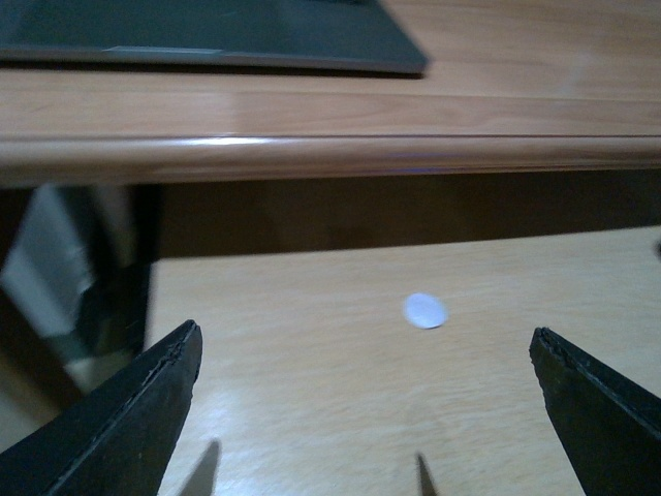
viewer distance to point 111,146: 174 mm
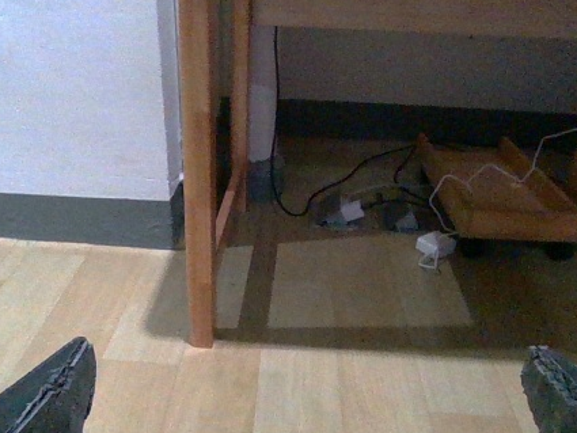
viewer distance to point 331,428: 706 mm
